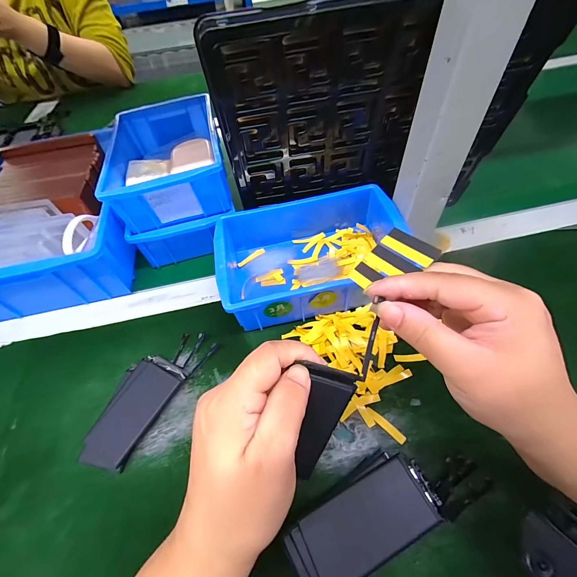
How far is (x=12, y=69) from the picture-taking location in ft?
2.327

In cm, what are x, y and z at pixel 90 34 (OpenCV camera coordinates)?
(-46.8, -60.1, 70.0)

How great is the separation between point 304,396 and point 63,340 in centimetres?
31.6

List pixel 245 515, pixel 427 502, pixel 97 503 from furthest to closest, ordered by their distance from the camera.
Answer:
1. pixel 97 503
2. pixel 427 502
3. pixel 245 515

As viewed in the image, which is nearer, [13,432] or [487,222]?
[13,432]

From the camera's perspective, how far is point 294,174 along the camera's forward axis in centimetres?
33.4

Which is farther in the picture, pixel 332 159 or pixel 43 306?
pixel 43 306

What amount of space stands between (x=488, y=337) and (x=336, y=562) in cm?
16.6

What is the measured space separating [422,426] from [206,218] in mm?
309

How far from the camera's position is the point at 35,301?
1.158 ft

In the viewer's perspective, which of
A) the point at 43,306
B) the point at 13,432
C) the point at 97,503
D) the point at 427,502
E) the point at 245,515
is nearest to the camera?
the point at 245,515

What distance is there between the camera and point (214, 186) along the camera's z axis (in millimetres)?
321

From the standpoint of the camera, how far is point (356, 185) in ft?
1.170

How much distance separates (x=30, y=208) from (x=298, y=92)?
0.343m

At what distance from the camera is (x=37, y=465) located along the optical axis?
0.870ft

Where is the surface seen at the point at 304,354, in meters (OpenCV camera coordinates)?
(0.009, 0.039, 0.173)

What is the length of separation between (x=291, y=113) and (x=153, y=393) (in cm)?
29.0

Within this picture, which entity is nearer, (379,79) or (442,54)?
(442,54)

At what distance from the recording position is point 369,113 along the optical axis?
0.938 feet

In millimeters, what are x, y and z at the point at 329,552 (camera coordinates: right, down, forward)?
(26, 168, 188)

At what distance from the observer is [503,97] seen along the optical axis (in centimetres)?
29.1

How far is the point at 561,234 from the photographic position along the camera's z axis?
1.197ft

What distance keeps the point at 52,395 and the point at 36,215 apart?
0.696 feet
